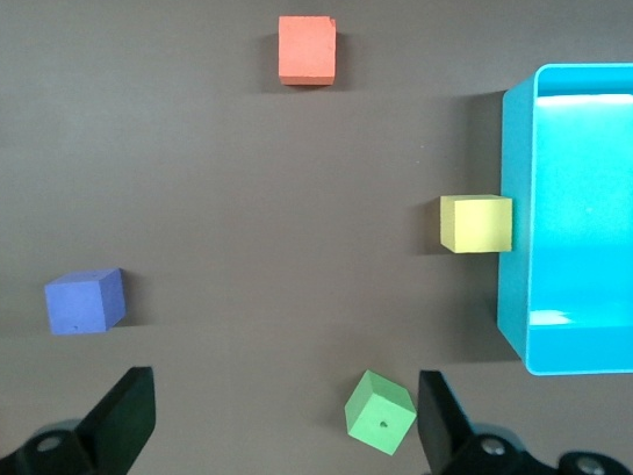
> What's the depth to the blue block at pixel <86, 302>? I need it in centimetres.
50.1
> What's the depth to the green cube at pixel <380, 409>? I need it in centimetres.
52.2
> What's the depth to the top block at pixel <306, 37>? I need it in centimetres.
46.6
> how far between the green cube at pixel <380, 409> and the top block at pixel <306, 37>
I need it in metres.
0.423
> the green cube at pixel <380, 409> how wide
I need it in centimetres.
8.0
